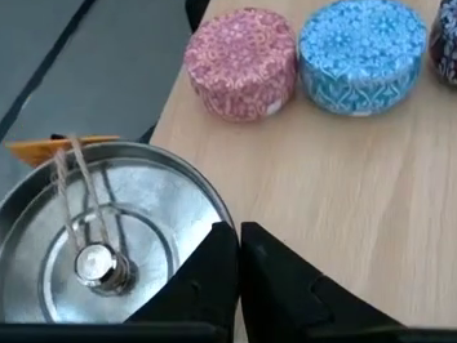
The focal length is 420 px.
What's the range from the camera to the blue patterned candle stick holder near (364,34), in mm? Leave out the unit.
213
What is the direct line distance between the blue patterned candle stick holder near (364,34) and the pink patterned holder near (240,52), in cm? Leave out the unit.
6.4
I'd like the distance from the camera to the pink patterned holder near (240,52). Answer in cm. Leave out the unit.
22.6
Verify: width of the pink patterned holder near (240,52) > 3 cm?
Yes
